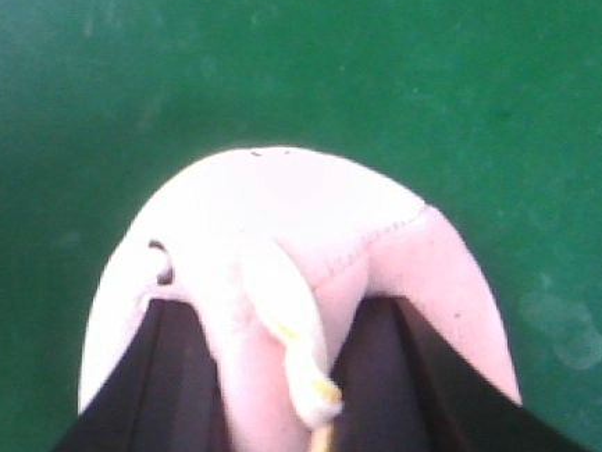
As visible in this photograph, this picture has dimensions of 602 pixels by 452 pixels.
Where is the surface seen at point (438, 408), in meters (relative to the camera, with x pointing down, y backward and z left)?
(0.021, -0.084, -0.016)

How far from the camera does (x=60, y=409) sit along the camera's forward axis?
16.7 cm

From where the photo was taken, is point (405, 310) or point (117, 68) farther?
point (117, 68)

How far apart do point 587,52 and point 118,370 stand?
0.125m

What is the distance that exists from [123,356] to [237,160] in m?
0.046

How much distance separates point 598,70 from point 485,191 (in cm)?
3.8

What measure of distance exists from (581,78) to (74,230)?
0.123m

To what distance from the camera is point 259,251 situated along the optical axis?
0.109 meters

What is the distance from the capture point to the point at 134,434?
8.3cm

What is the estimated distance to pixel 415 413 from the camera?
89mm

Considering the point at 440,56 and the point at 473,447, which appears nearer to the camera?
the point at 473,447

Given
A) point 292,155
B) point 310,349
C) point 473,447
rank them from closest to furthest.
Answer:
1. point 473,447
2. point 310,349
3. point 292,155

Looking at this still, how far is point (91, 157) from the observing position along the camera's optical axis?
6.44 inches

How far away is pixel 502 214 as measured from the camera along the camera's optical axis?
0.159 m

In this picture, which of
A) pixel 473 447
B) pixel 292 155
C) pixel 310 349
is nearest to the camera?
pixel 473 447

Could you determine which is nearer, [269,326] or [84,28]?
[269,326]

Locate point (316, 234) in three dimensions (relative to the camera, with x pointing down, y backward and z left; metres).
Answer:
(0.001, -0.114, -0.003)

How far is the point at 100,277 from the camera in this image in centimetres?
16.5

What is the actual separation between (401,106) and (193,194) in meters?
0.060

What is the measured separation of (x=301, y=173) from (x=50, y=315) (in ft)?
0.254

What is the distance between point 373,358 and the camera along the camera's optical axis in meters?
0.100

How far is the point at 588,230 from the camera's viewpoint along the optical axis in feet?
0.524

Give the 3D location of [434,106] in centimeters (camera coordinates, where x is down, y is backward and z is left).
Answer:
(-2.8, -15.9, -3.1)
